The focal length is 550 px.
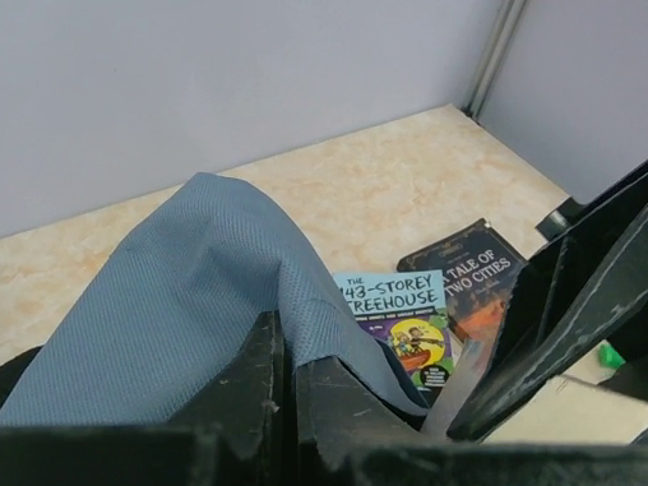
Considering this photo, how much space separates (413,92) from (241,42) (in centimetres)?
36.8

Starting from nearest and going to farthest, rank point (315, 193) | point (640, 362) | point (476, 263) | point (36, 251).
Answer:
1. point (640, 362)
2. point (36, 251)
3. point (476, 263)
4. point (315, 193)

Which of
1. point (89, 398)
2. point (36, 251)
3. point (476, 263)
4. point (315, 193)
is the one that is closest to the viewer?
point (89, 398)

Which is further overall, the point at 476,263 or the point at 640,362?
the point at 476,263

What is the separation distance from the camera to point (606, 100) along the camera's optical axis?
864 mm

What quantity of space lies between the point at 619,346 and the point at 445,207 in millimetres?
636

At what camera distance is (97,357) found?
154 mm

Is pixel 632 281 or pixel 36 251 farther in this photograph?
pixel 36 251

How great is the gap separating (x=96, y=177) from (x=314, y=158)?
327mm

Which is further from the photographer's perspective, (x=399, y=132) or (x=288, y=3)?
(x=399, y=132)

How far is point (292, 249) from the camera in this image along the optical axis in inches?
6.46

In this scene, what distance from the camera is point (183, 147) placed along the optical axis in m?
0.731

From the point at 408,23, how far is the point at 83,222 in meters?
0.545

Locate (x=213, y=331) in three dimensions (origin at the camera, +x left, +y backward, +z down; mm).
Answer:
(33, -160, 26)

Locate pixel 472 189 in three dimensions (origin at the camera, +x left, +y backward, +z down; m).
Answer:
(-0.226, -0.862, -0.081)

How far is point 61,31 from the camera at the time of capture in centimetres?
54.2

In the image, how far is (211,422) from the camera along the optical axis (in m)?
0.077

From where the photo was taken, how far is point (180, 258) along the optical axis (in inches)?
7.10

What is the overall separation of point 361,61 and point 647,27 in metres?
0.391

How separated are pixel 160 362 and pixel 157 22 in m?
0.541

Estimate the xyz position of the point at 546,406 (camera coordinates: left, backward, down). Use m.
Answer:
(-0.060, -0.151, 0.044)

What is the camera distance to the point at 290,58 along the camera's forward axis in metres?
0.740

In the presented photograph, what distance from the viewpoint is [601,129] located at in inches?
34.88
